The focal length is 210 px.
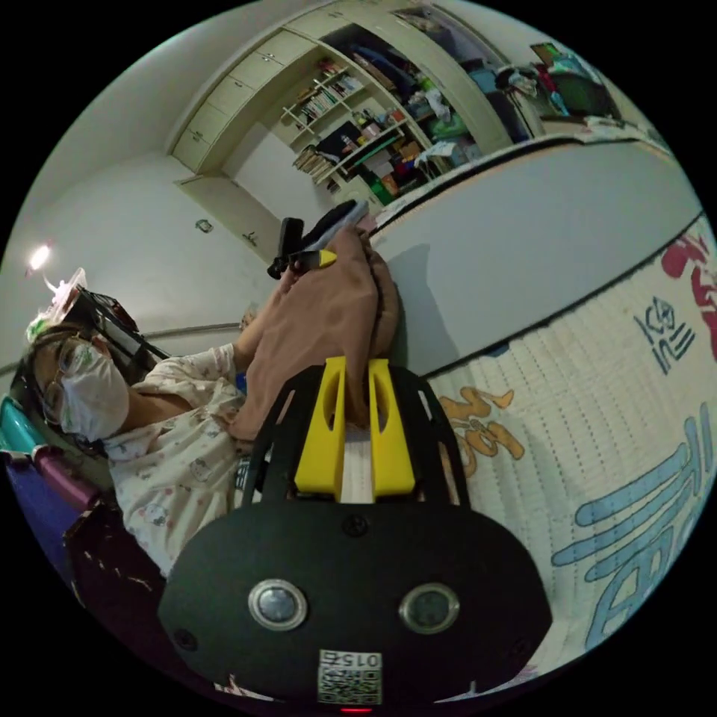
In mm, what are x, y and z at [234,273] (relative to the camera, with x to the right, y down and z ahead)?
(-1671, -1241, 2458)

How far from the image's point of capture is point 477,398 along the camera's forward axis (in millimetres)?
189

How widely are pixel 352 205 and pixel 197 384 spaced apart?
963 mm

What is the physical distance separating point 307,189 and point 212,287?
2559 mm

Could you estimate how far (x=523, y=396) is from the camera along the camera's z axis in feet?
0.512

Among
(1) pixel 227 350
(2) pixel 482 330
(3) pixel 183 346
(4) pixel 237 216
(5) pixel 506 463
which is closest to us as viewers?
(5) pixel 506 463

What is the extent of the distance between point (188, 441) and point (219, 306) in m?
2.379

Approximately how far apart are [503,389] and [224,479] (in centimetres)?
50.7

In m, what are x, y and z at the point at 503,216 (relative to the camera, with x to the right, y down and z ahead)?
(0.289, -0.287, 0.288)

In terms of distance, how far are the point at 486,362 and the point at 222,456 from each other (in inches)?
20.33

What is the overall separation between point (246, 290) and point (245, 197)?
2.224 metres

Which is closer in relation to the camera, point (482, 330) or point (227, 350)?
point (482, 330)

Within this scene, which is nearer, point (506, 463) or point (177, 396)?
point (506, 463)

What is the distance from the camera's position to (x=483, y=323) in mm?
219

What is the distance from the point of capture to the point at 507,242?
0.252 m

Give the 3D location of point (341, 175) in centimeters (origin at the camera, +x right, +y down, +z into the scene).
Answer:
(-21.1, -285.2, 242.2)

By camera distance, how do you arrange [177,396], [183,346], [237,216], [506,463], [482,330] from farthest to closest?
[237,216] → [183,346] → [177,396] → [482,330] → [506,463]

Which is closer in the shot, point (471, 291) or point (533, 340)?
point (533, 340)

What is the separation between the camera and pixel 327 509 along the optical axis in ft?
0.157

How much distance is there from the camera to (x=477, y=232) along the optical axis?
1.035 ft

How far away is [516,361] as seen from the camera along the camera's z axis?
6.93 inches

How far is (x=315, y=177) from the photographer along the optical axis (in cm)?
234.1

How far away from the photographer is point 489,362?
19.7 centimetres
